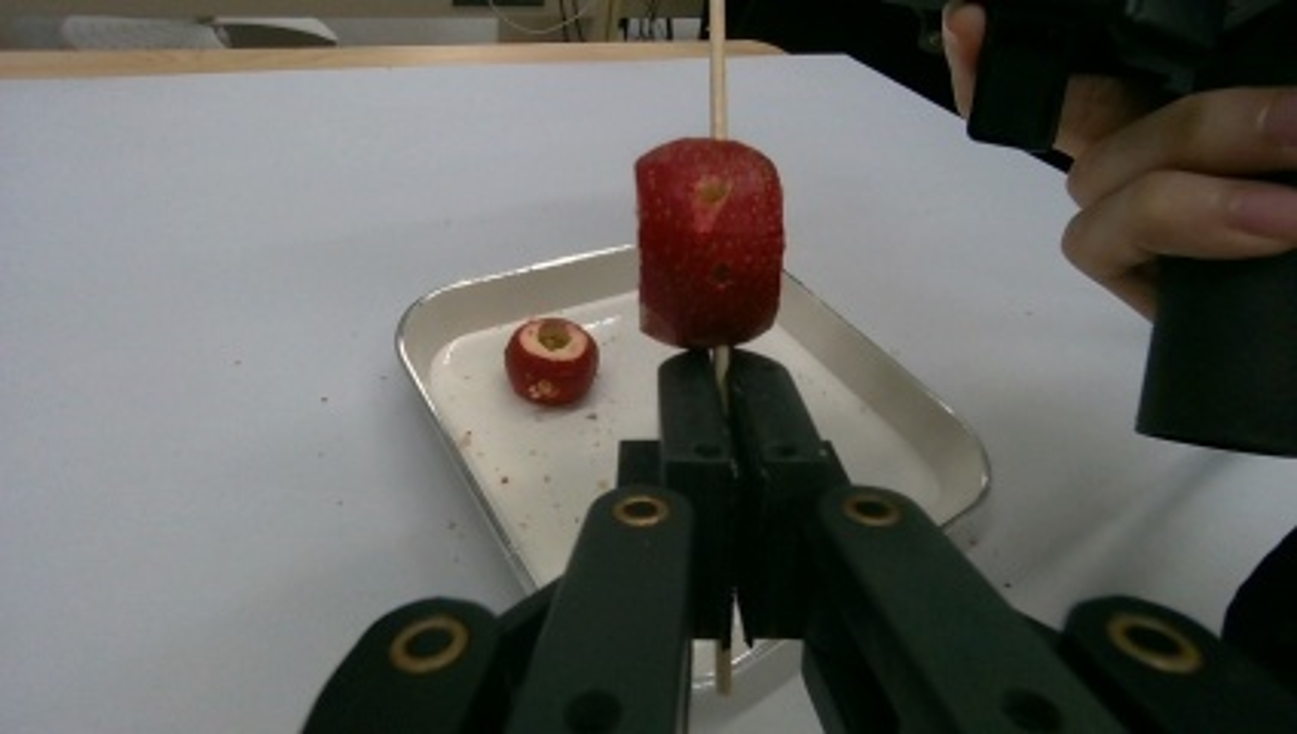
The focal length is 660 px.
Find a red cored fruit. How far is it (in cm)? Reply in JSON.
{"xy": [552, 353], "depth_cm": 20.4}
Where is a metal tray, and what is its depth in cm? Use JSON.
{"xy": [533, 451], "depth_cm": 19.7}
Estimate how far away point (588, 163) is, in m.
0.35
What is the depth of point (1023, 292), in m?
0.33
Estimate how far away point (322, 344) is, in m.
0.22
